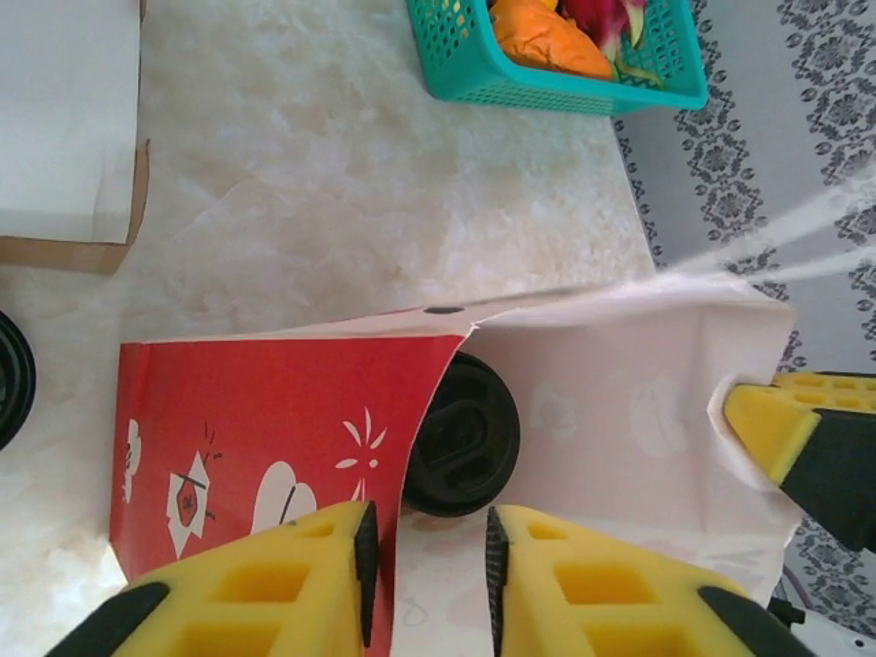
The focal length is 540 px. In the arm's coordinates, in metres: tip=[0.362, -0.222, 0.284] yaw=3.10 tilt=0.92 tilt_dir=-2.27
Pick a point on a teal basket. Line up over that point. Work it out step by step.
Teal basket: pixel (467, 67)
Spot straight below the gripper: (285, 502)
Offset right in the picture ≈ 0.186 m
Offset up in the picture ≈ 0.309 m
Picture right, in the arm's axes = (cos(yaw), sin(yaw)) = (cos(3.10), sin(3.10)) = (-0.999, 0.042)
Picture up, in the arm's axes = (-sin(yaw), cos(yaw)) = (-0.042, -0.999)
Move = offset right × picture right + offset up × picture up = 0.186 × (-0.999, 0.042) + 0.309 × (-0.042, -0.999) = (-0.199, -0.301) m
New position = tip + move = (0.362, -0.222) + (-0.199, -0.301) = (0.163, -0.523) m
Length of the move = √((-0.199)² + (-0.301)²) = 0.361 m
Already lined up (within 0.02 m)? 0.361 ≥ 0.02, so no
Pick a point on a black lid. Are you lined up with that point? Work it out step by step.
Black lid: pixel (25, 372)
Spot straight below the gripper: (285, 502)
Offset right in the picture ≈ -0.056 m
Offset up in the picture ≈ 0.049 m
Picture right, in the arm's axes = (cos(yaw), sin(yaw)) = (cos(3.10), sin(3.10)) = (-0.999, 0.042)
Picture up, in the arm's axes = (-sin(yaw), cos(yaw)) = (-0.042, -0.999)
Move = offset right × picture right + offset up × picture up = -0.056 × (-0.999, 0.042) + 0.049 × (-0.042, -0.999) = (0.054, -0.051) m
New position = tip + move = (0.362, -0.222) + (0.054, -0.051) = (0.416, -0.273) m
Length of the move = √(0.054² + (-0.051)²) = 0.074 m
Lined up (within 0.02 m)? 0.074 ≥ 0.02, so no
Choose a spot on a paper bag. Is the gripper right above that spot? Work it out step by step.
Paper bag: pixel (248, 431)
Spot straight below the gripper: (285, 502)
Offset right in the picture ≈ -0.005 m
Offset up in the picture ≈ 0.019 m
Picture right, in the arm's axes = (cos(yaw), sin(yaw)) = (cos(3.10), sin(3.10)) = (-0.999, 0.042)
Picture up, in the arm's axes = (-sin(yaw), cos(yaw)) = (-0.042, -0.999)
Move = offset right × picture right + offset up × picture up = -0.005 × (-0.999, 0.042) + 0.019 × (-0.042, -0.999) = (0.004, -0.019) m
New position = tip + move = (0.362, -0.222) + (0.004, -0.019) = (0.366, -0.241) m
Length of the move = √(0.004² + (-0.019)²) = 0.019 m
Lined up (within 0.02 m)? 0.019 < 0.02, so yes
